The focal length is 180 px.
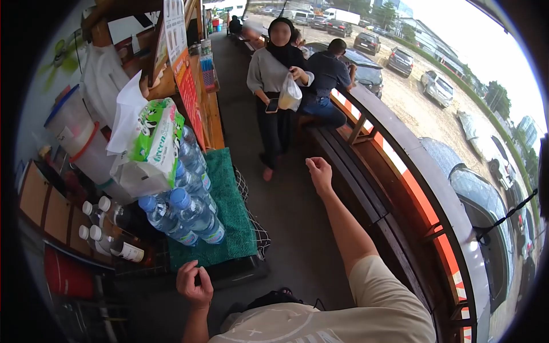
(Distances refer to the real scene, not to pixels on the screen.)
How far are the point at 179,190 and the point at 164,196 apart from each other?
0.215 feet

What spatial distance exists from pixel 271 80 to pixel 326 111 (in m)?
0.909

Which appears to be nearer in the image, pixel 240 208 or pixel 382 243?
pixel 240 208

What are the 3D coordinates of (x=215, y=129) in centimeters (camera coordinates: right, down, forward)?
(-45.2, -31.7, 107.0)

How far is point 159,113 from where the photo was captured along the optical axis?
250 mm

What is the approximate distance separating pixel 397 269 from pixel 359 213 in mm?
572

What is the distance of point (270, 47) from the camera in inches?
39.29

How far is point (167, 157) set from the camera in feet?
0.733

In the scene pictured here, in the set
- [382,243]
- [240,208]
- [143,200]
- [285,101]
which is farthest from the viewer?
[382,243]

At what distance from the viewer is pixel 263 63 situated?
1.008m

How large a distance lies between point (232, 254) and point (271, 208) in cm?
132.9

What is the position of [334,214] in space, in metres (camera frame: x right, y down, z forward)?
(0.145, 0.109, 0.486)

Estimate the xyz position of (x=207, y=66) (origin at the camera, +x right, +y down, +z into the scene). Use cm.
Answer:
(-45.8, -66.1, 82.7)

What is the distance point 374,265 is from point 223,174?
0.511m

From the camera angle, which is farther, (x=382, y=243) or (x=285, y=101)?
(x=382, y=243)

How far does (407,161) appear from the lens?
1.304 m

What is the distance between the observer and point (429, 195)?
1084 millimetres

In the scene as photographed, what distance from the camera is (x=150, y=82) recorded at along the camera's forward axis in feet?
1.293

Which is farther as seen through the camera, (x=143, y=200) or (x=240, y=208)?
(x=240, y=208)

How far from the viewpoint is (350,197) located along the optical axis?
1.330 metres

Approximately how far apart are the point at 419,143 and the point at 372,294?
1.790m

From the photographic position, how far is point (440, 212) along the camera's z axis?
100.4 centimetres

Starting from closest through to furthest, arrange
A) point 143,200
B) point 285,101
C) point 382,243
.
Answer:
point 143,200 < point 285,101 < point 382,243
